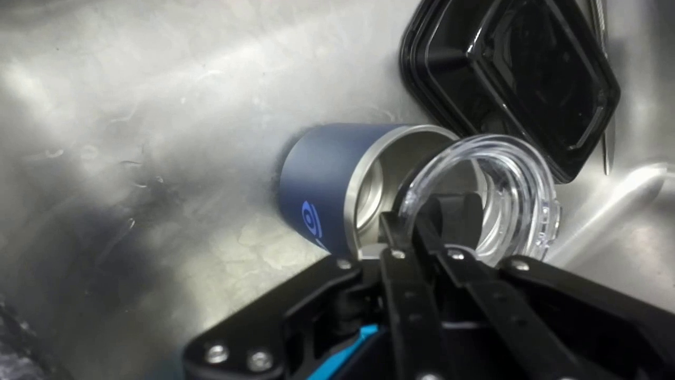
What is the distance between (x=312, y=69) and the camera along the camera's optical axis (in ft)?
0.884

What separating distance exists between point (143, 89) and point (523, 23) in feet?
0.882

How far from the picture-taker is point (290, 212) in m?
0.256

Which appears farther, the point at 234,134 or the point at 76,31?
the point at 234,134

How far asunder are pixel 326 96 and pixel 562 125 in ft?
0.689

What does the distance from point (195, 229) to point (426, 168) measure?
0.156 m

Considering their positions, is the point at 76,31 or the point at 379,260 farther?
the point at 76,31

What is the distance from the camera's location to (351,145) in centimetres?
21.4

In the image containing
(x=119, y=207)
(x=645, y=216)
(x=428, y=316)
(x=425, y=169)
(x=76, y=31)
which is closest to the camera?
(x=428, y=316)

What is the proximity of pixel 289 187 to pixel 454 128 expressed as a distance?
165 millimetres

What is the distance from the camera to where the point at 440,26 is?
11.79 inches

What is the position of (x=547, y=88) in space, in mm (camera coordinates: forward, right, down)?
(316, 171, -84)

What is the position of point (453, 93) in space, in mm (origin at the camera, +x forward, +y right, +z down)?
(306, 92, -78)

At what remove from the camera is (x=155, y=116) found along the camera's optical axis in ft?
0.749

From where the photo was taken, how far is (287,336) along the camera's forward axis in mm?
94

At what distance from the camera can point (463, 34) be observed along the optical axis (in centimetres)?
28.3

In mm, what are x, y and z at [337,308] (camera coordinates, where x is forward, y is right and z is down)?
(119, 0, 36)

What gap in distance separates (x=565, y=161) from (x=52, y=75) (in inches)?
15.01

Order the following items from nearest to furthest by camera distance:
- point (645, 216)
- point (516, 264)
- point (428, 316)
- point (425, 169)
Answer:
point (428, 316) < point (516, 264) < point (425, 169) < point (645, 216)

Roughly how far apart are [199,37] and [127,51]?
1.58 inches

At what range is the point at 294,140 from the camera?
0.272m

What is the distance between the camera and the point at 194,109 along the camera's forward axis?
0.238 m

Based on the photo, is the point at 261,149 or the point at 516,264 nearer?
the point at 516,264
